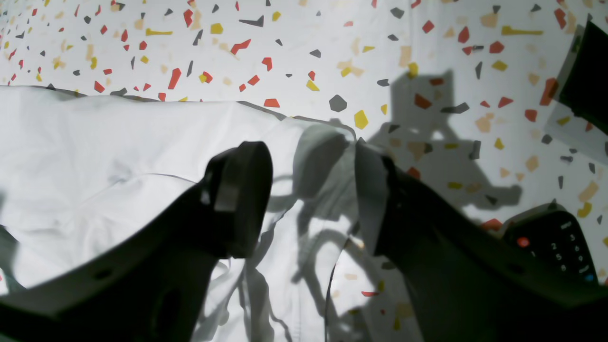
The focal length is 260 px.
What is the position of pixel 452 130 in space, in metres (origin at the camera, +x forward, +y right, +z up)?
(0.184, 0.105, 0.029)

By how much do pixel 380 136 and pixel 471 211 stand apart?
81mm

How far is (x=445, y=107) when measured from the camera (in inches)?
7.31

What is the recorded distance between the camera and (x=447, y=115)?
18.5cm

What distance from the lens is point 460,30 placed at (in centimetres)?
18.3

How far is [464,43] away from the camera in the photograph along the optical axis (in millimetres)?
184

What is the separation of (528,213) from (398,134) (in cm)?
10.3

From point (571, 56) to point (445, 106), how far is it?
8.5 cm

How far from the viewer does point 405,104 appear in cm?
19.1

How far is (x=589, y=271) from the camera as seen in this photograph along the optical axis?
0.537 feet

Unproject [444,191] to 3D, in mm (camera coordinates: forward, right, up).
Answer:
(183, 99, -14)

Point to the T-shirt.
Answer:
(118, 143)

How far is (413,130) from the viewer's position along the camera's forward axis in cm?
18.9

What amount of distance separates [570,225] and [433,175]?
8.7 cm

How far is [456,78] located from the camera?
18.4 cm
